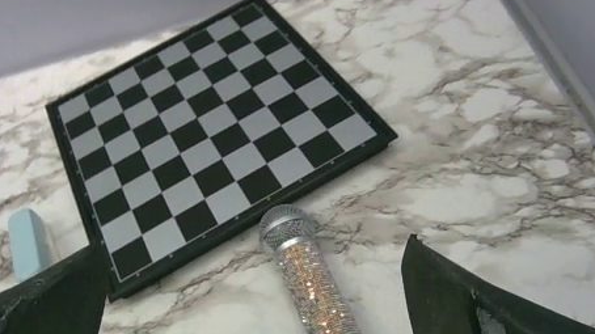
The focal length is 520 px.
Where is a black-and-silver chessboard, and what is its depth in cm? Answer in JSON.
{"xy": [223, 123], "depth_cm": 56.5}
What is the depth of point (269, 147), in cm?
53.1
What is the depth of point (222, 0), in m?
0.706
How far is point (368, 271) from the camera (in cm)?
45.3
